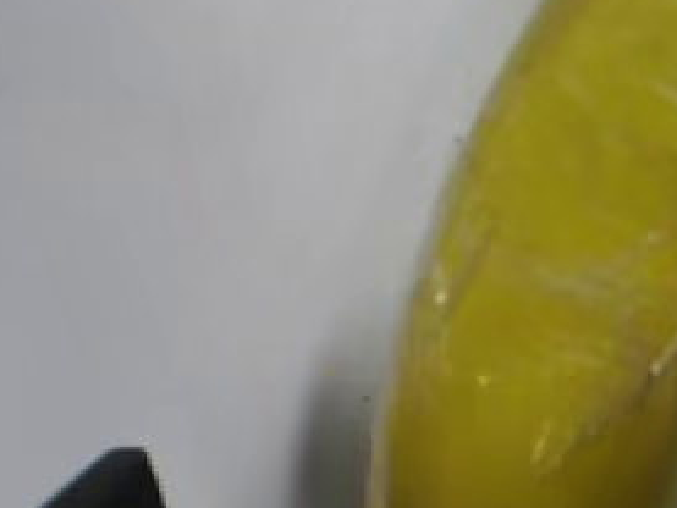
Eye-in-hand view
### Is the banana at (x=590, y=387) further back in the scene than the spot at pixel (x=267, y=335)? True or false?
False.

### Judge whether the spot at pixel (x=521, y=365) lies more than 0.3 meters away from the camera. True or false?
False.

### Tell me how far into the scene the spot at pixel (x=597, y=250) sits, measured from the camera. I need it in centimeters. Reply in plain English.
The estimated depth of the spot at pixel (x=597, y=250) from the camera is 13.4 centimeters.

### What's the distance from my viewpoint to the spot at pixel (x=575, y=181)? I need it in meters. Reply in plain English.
From the viewpoint of this photo, the spot at pixel (x=575, y=181) is 0.133 meters away.

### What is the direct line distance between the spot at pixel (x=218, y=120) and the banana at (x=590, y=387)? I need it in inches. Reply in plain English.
The segment joining the spot at pixel (x=218, y=120) and the banana at (x=590, y=387) has a length of 2.6 inches.

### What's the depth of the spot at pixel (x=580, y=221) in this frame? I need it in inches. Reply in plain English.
The spot at pixel (x=580, y=221) sits 5.3 inches from the camera.

